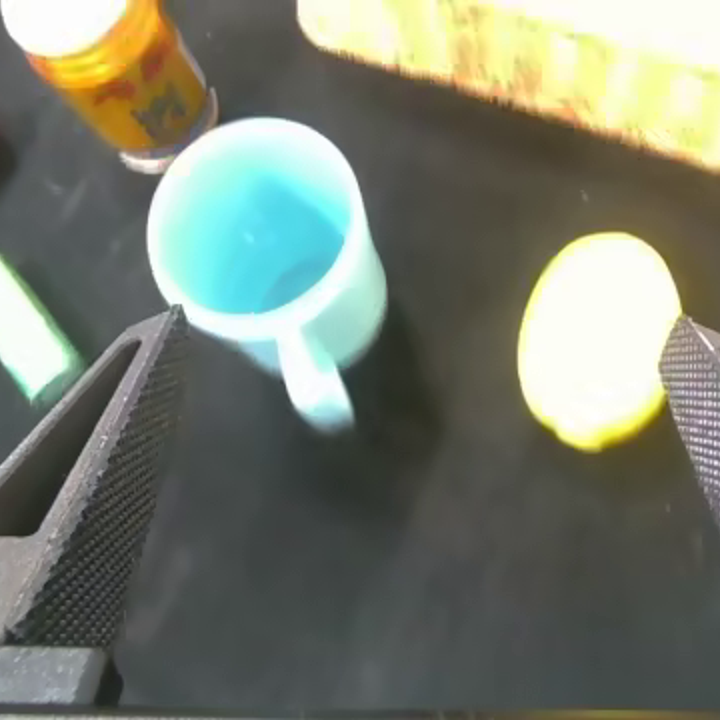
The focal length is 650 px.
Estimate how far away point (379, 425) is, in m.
0.297
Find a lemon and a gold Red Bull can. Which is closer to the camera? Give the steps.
Lemon: at (603, 311), depth ~ 25.0 cm
Gold Red Bull can: at (105, 47), depth ~ 27.5 cm
Comparison: 25.0 < 27.5
Closer: lemon
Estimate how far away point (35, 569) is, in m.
0.073
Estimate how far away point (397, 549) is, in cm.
28.0
